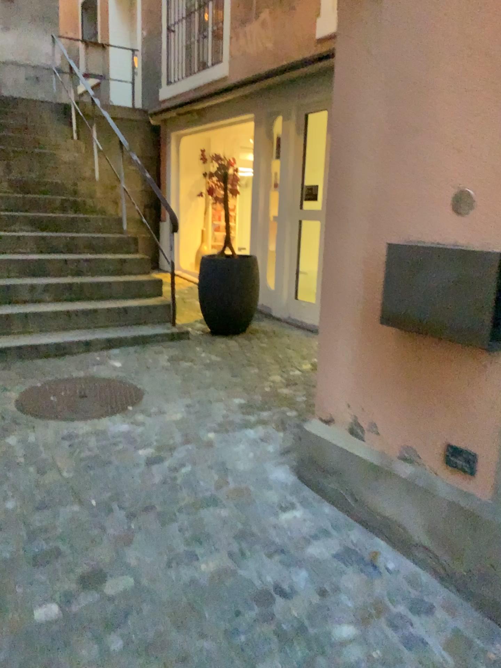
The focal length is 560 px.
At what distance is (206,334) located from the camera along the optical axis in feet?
15.7

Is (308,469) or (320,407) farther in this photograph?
(308,469)

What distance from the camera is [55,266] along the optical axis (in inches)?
194

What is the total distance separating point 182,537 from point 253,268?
3036 mm

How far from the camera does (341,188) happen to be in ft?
7.00

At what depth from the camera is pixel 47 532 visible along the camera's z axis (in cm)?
204

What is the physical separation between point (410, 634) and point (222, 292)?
3.27 m

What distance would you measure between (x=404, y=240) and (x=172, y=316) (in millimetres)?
3216

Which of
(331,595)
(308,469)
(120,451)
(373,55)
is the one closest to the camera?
(331,595)

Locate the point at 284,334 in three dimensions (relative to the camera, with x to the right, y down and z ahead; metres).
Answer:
(0.31, 0.07, 4.93)

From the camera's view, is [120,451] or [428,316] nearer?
[428,316]

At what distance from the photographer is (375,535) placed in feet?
6.82

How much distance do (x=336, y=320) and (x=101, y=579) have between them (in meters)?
1.25

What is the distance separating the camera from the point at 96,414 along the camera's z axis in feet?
10.3

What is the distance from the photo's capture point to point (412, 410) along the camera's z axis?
1945 millimetres

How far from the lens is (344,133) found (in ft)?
6.88

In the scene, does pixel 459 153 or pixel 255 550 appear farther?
pixel 255 550

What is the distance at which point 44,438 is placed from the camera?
2801mm

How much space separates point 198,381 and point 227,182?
187 cm

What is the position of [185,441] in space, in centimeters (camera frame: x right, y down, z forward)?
(-33, 58, 282)

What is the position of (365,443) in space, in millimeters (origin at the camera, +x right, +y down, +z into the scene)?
(451, 455, 2162)

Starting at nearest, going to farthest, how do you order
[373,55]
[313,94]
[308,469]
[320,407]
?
1. [373,55]
2. [320,407]
3. [308,469]
4. [313,94]

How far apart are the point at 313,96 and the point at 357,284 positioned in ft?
10.3
